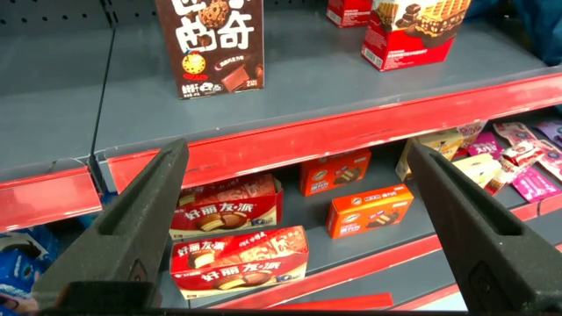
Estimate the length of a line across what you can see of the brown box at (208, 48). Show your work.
Real size ≈ 8.9 cm
Edges: (168, 49), (262, 48)
Apparent size = √((262 - 168)² + (49 - 48)²) = 94 px
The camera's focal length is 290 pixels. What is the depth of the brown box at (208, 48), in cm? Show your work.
Depth = focal length · real size / apparent size = 290 · 8.9 / 94 = 27.5 cm
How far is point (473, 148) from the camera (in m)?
0.778
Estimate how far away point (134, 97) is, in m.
0.304
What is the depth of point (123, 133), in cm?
26.2
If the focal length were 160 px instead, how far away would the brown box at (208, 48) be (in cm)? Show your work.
Depth = focal length · real size / apparent size = 160 · 8.9 / 94 = 15.1 cm
